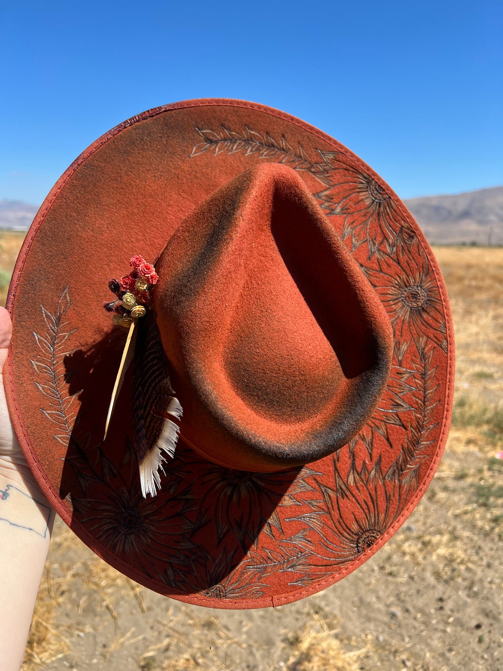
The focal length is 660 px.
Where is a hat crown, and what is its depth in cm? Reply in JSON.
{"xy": [269, 325], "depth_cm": 42.3}
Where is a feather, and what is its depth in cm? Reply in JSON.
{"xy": [153, 406], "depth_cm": 45.1}
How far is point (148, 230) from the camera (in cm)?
51.2
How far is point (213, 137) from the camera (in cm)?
52.5
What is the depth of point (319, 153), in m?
0.546
